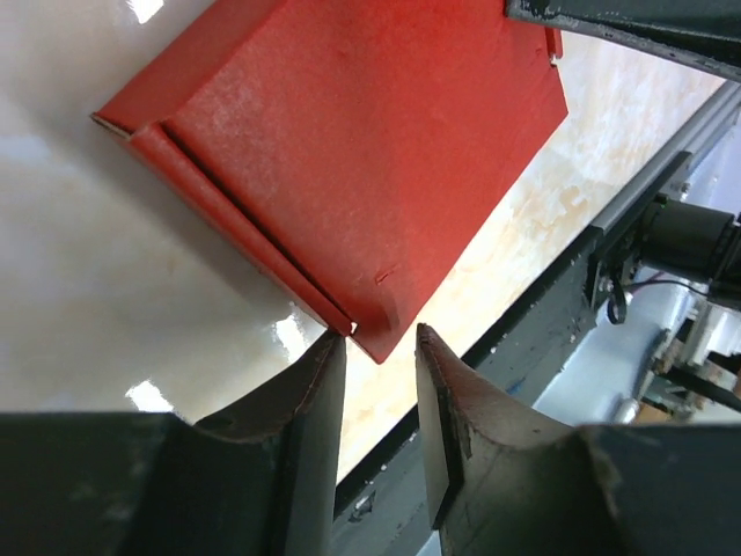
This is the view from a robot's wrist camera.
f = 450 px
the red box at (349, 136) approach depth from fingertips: 14 mm.
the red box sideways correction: 8 mm left.
